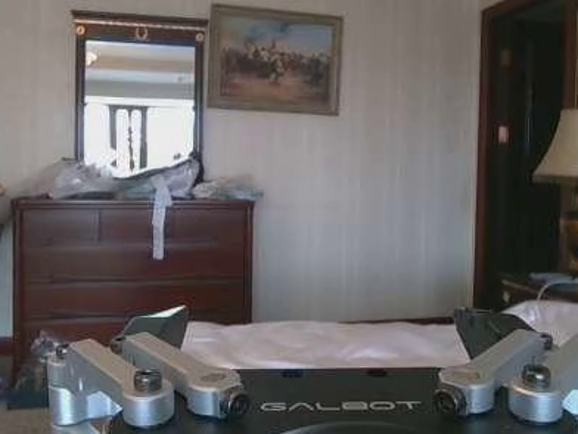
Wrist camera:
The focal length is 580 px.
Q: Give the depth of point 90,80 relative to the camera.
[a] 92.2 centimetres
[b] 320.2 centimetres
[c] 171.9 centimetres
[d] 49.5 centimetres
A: b
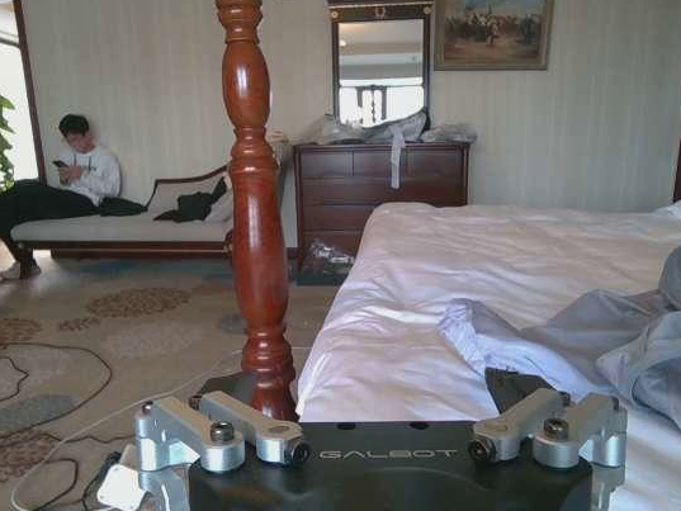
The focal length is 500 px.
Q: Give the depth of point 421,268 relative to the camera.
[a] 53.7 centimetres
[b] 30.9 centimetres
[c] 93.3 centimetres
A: c
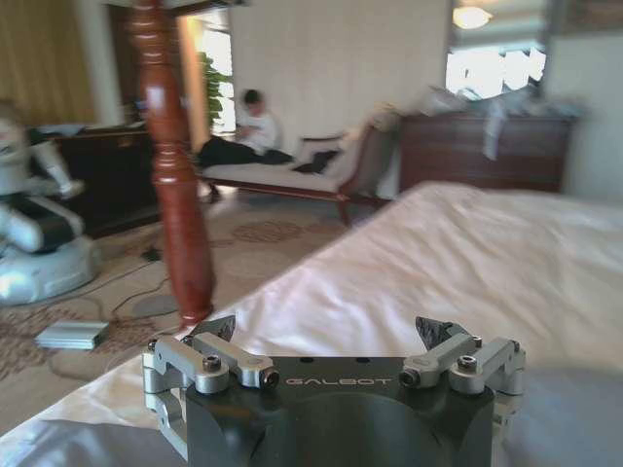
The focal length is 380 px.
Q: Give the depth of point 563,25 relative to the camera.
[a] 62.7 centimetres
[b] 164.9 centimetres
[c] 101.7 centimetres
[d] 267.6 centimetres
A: d
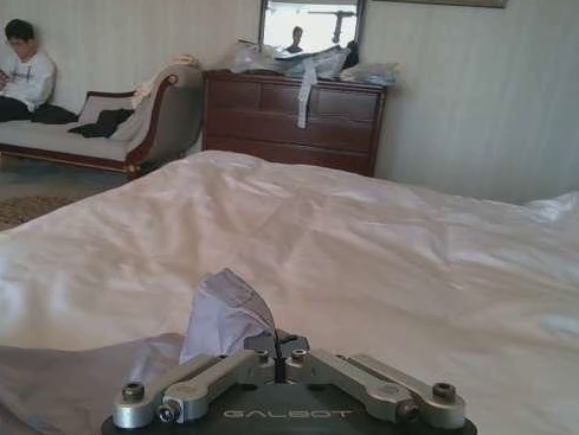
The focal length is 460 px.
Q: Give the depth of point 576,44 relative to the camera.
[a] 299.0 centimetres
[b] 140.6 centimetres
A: a
